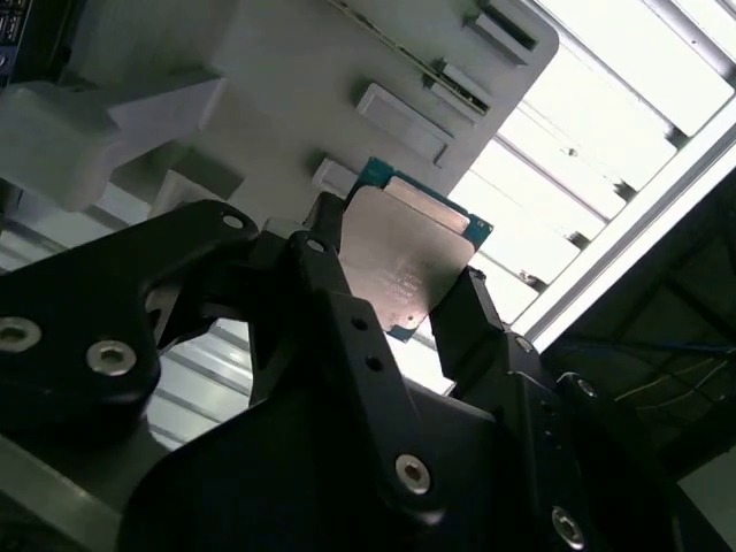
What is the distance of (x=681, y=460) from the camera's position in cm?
122.0

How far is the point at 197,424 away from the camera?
37.1 centimetres

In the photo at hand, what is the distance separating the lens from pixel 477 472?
0.076m

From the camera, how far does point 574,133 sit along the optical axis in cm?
26.5

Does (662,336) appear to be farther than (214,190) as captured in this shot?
Yes

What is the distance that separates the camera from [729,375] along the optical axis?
4.414ft

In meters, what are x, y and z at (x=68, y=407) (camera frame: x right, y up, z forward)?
(-0.036, -0.016, 0.055)

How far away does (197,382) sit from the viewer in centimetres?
35.1

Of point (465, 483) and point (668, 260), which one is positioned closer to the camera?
point (465, 483)

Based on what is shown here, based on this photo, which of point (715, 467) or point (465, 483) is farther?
point (715, 467)

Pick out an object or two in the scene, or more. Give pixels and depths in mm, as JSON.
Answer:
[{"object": "cpu", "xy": [405, 255], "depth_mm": 142}]

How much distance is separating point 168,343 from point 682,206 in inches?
12.14

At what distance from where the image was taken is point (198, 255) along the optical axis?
90mm

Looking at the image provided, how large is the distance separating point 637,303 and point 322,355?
136.4cm

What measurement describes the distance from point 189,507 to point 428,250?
10.2cm

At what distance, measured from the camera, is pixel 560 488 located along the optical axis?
0.072 m

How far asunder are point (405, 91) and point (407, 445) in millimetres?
221

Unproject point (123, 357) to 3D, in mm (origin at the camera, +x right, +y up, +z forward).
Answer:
(-34, -12, 62)
